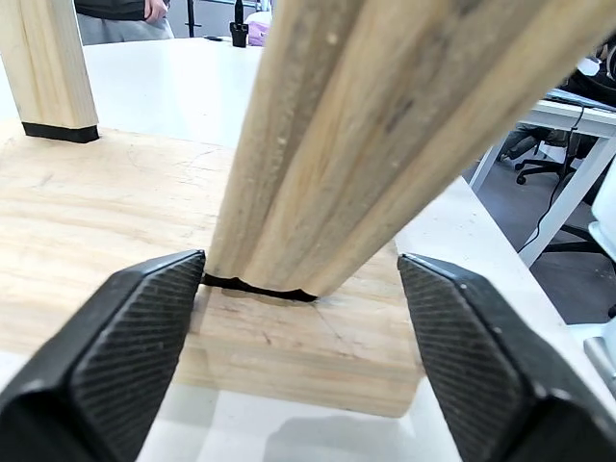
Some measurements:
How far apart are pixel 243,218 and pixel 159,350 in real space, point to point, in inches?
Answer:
I'd say 1.5 in.
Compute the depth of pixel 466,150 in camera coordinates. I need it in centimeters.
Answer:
I'd estimate 6.1 cm.
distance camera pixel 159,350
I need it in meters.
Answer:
0.073 m, roughly.
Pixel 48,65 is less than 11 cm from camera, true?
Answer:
no
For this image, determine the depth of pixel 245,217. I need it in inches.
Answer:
I'd estimate 3.1 in.
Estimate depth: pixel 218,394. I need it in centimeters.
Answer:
10.4 cm from the camera.
